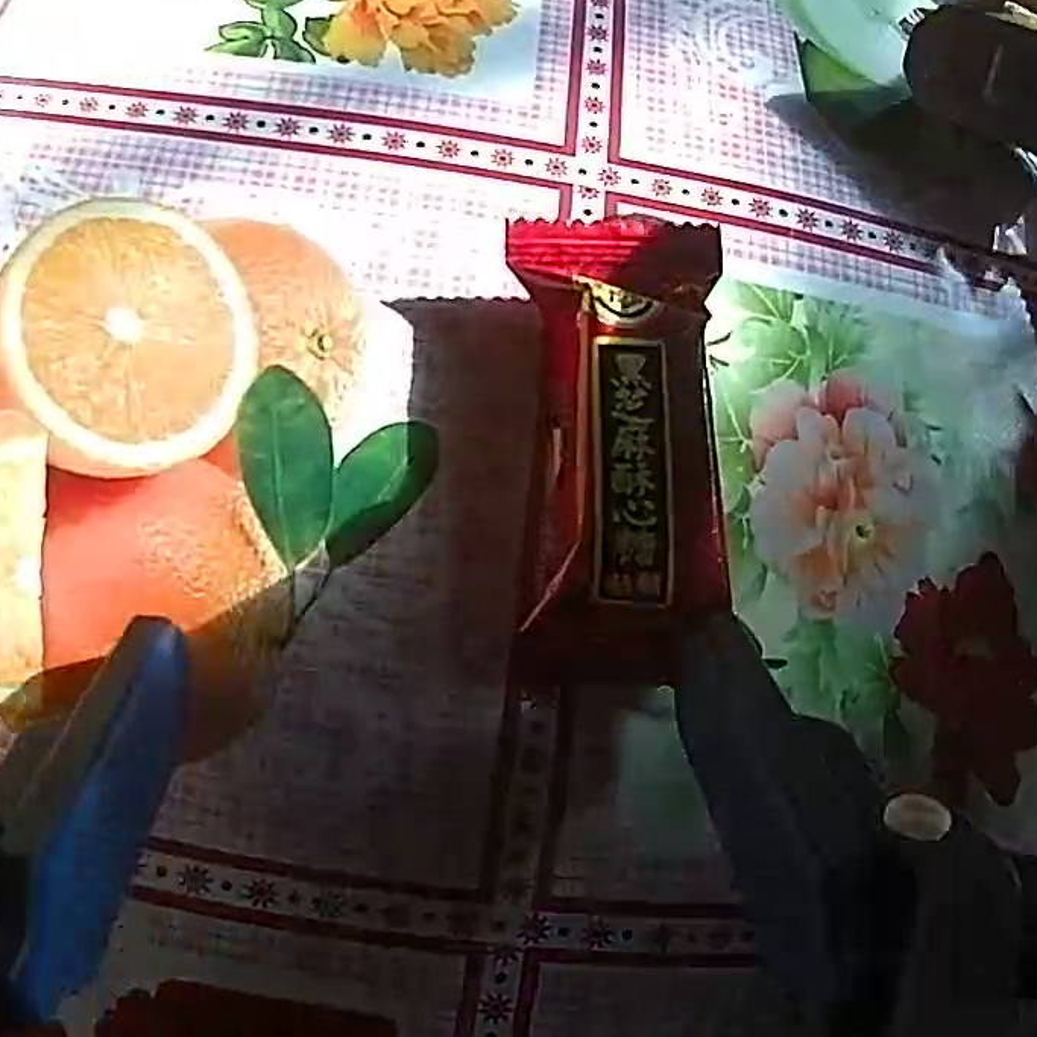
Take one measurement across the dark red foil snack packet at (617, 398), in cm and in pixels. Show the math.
Physical size ~ 6.8 cm
Endpoints: (614, 219), (622, 679)
Apparent size = sqrt((622 - 614)**2 + (679 - 219)**2) = 460 px
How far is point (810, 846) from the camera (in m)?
0.07
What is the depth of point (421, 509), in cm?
13.6
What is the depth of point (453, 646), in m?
0.13
